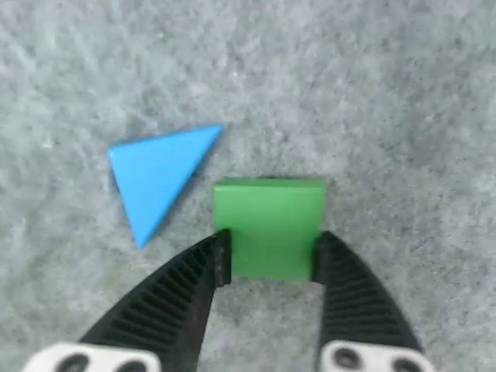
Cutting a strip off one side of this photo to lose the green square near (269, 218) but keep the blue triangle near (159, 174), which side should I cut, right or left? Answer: right
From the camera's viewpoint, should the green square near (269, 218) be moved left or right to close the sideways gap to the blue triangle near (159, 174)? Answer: left
